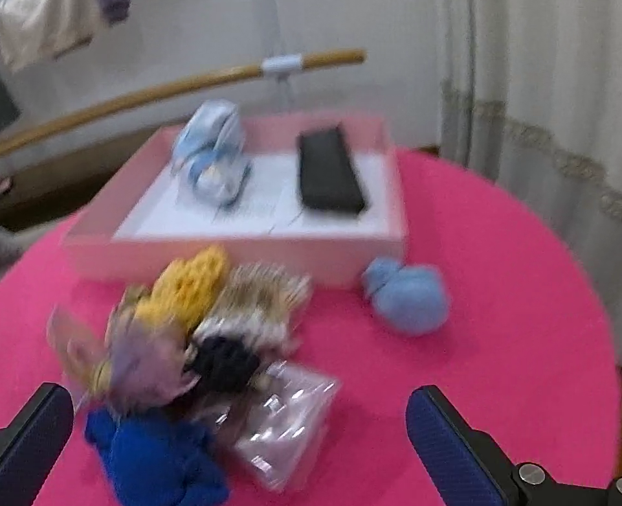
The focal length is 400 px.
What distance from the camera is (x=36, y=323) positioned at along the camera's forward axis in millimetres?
290

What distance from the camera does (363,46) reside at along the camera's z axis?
61.87 inches

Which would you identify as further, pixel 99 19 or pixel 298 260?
pixel 99 19

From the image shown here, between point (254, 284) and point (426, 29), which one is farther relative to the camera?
point (426, 29)

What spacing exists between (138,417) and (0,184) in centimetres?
165.3

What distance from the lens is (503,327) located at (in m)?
0.262

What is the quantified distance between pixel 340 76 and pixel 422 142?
57.2 cm

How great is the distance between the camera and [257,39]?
1432 mm

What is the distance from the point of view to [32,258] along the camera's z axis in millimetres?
371

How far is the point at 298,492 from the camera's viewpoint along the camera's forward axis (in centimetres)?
18.6

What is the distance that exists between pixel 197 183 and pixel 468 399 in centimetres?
31.5

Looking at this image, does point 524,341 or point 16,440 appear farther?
point 524,341

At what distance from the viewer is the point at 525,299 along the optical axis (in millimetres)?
280

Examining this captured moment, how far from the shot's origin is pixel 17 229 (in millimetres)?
1253

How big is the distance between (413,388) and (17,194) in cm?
156.7

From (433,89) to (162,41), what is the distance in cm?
124.5

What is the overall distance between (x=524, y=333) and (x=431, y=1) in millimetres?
1765

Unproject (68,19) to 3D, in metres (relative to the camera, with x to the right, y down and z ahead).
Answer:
(-0.699, -0.744, 0.910)

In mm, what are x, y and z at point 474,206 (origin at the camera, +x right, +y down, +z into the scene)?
(166, -47, 377)

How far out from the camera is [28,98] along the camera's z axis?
1260 millimetres

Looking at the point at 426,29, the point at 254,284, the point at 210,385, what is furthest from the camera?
the point at 426,29

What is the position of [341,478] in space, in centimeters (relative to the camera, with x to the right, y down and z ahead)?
(2.1, 12.0, 19.1)

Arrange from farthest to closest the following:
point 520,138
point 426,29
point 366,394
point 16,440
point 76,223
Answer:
point 426,29 → point 520,138 → point 76,223 → point 366,394 → point 16,440
